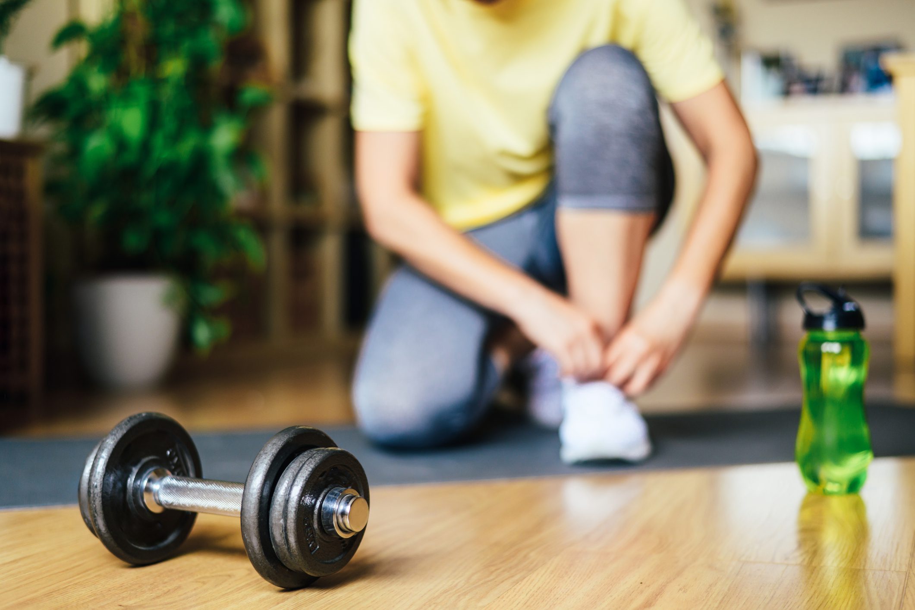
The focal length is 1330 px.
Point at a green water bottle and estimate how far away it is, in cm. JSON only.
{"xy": [833, 394], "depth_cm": 164.2}
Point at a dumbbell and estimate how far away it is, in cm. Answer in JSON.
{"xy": [268, 506], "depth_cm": 125.3}
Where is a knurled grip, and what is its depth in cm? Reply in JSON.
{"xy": [199, 495], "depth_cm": 133.4}
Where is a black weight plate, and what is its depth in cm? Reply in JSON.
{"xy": [263, 496], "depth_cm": 124.9}
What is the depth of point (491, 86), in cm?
207.5
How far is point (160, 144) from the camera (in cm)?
290.3
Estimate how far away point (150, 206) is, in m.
2.971
